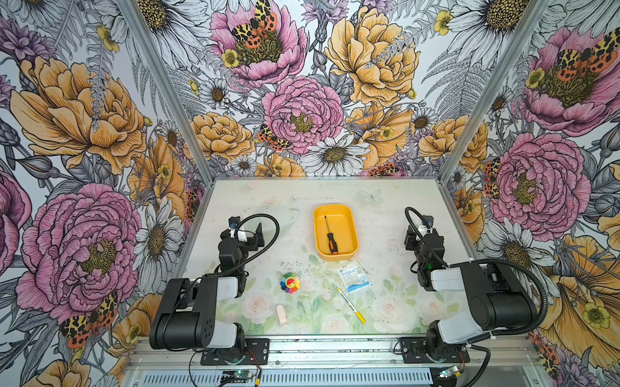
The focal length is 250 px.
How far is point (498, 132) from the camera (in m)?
0.911
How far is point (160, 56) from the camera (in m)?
0.837
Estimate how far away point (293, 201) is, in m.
1.148
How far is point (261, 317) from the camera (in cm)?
82.4
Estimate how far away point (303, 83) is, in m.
0.920
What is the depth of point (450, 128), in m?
1.069
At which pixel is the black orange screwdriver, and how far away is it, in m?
(333, 245), 0.959 m
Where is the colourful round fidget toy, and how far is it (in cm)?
(290, 282), 88.1 cm
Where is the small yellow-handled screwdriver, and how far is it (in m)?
(360, 318), 0.818 m
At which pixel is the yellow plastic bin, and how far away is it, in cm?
(341, 220), 107.6 cm
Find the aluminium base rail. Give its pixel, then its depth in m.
(369, 362), 0.746 m
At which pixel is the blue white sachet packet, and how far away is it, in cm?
(354, 279), 90.5 cm
